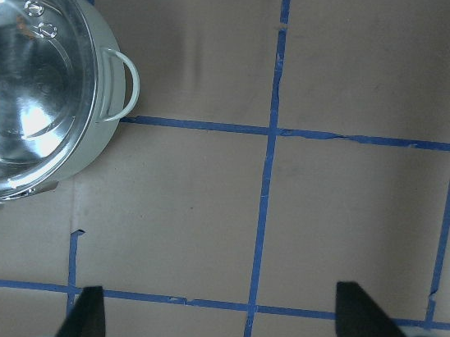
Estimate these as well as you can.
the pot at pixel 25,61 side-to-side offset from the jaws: Left: 8.0in
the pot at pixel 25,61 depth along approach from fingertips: 11.9in
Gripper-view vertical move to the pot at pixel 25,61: Up
